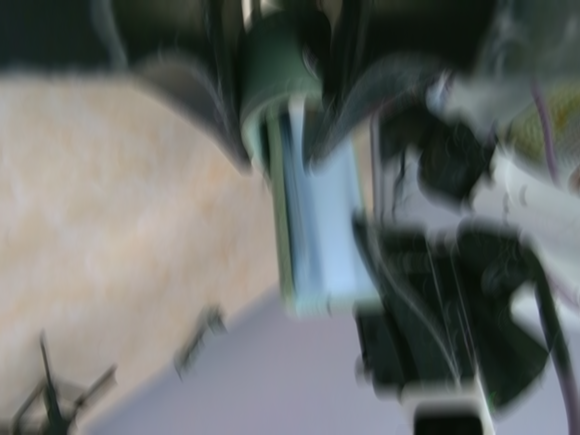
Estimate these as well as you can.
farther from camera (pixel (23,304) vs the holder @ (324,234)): pixel (23,304)
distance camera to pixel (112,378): 59.6 cm
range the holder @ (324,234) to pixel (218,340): 64.4 cm
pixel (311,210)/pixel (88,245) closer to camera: pixel (311,210)
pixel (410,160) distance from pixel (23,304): 60.0 cm
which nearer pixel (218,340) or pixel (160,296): pixel (160,296)
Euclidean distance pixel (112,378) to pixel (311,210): 55.4 cm
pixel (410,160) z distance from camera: 70.2 cm
